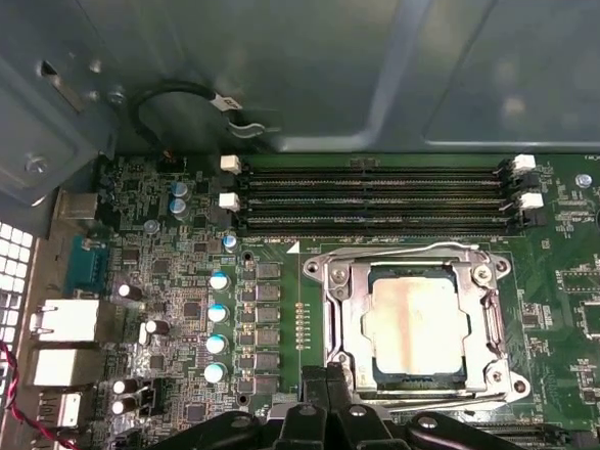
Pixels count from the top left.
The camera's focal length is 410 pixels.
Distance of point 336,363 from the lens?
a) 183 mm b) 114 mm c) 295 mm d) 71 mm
a) 183 mm
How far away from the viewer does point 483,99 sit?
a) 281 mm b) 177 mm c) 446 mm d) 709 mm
b) 177 mm
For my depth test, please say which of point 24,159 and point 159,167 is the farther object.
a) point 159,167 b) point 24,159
a) point 159,167
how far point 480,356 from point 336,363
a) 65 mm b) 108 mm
a) 65 mm
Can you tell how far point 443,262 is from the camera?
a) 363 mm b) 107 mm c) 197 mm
c) 197 mm
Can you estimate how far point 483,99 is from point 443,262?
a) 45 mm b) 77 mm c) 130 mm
b) 77 mm
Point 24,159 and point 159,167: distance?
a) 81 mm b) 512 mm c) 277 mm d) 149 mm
a) 81 mm
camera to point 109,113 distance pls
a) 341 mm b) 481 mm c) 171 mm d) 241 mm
c) 171 mm
